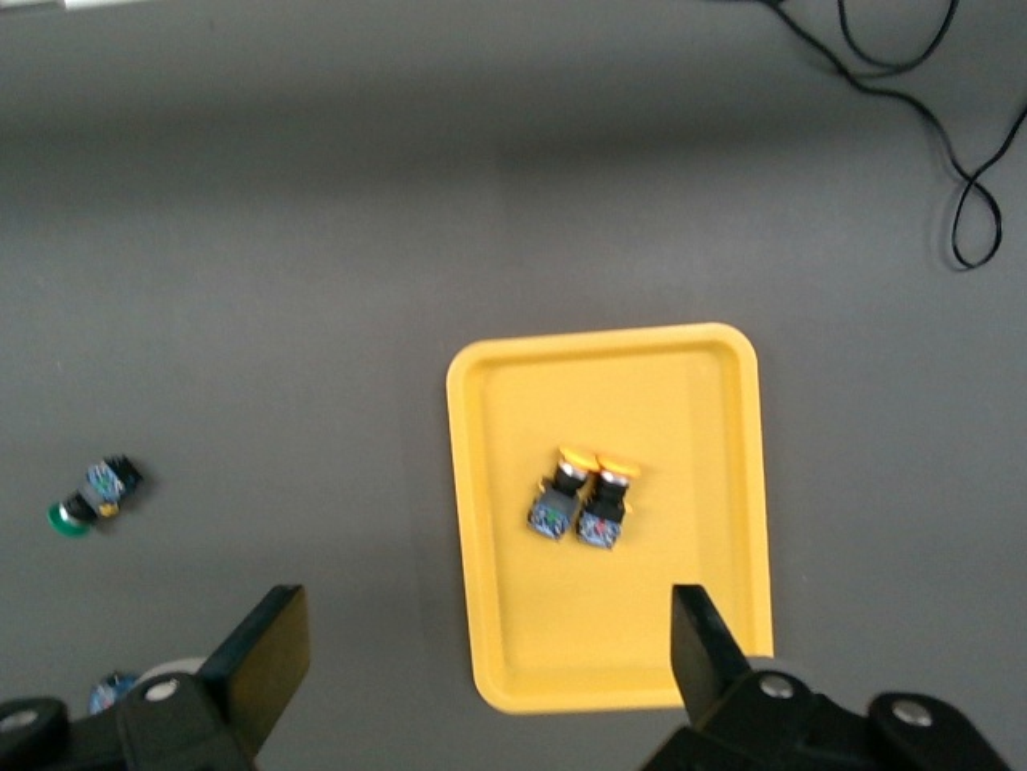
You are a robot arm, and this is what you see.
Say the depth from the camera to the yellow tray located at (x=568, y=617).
573 mm
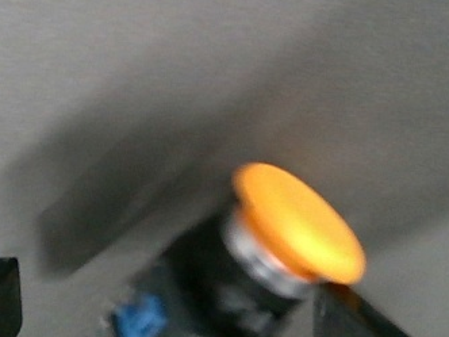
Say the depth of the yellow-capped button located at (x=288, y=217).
122 mm
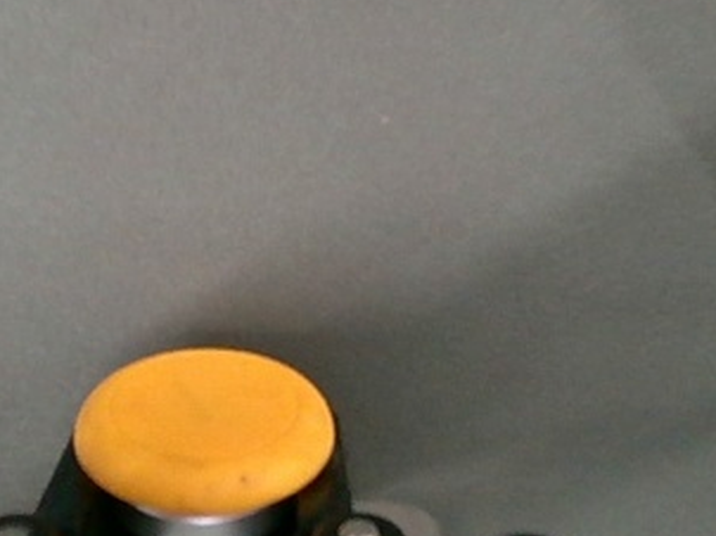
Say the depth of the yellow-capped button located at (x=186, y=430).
135 mm
